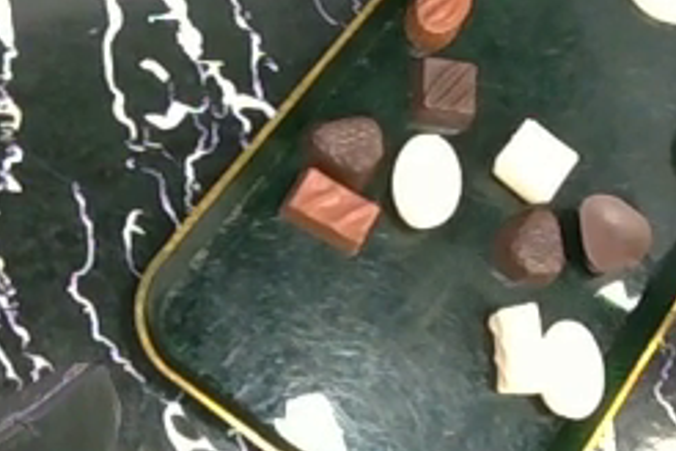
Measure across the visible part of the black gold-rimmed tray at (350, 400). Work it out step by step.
Actual size ≈ 18.3 cm
Edge pixels: (321, 56), (661, 331)
Size in the image = √((661 − 321)² + (331 − 56)²) = 437 px
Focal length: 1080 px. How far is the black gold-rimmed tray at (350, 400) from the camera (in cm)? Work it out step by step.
Distance from the camera = focal length × actual size / size in the image = 1080 × 18.3 / 437 = 45.2 cm
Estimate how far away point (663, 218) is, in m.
0.49
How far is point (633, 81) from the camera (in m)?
0.50
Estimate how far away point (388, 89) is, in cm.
45.9
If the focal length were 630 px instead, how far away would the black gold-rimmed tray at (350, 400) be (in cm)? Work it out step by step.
Distance from the camera = focal length × actual size / size in the image = 630 × 18.3 / 437 = 26.4 cm
